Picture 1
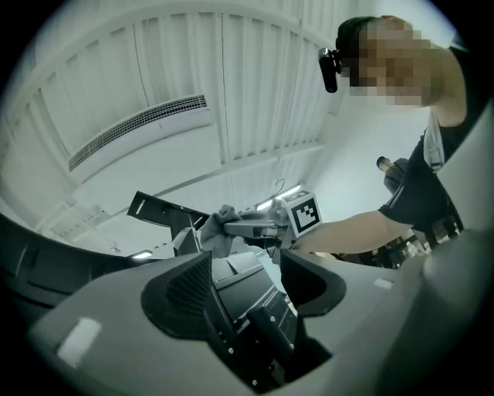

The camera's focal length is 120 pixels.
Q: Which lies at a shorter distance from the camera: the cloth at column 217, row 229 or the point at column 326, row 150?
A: I'd say the cloth at column 217, row 229.
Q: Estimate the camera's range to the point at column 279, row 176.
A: 2.57 m from the camera.
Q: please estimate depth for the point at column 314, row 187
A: It's 2.99 m away.
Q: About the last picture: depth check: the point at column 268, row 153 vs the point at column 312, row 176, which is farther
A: The more distant is the point at column 312, row 176.
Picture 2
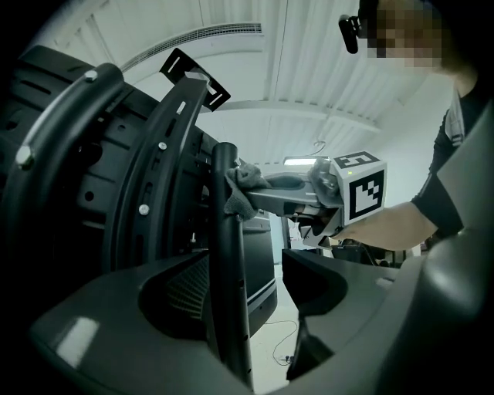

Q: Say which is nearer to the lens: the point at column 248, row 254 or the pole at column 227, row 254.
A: That would be the pole at column 227, row 254.
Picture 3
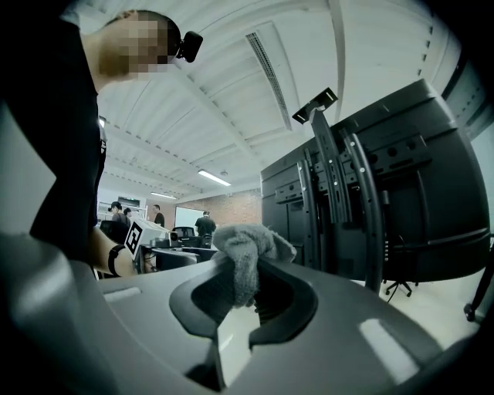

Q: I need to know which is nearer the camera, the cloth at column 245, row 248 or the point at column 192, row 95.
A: The cloth at column 245, row 248, by the look of it.
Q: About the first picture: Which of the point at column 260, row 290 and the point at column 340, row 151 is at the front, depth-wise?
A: The point at column 260, row 290 is in front.
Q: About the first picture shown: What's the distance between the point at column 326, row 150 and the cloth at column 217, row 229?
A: About 2.97 m.
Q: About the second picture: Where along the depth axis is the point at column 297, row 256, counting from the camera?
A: The depth is 0.07 m.
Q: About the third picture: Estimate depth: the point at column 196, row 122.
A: 1.77 m.
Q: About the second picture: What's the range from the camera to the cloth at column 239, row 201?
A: 0.16 m, roughly.
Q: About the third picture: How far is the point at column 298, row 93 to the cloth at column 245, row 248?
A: That's roughly 1.67 m.
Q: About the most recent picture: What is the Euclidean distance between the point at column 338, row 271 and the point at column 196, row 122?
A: Looks like 2.50 m.
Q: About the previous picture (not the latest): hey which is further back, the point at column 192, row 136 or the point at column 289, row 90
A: The point at column 289, row 90 is more distant.
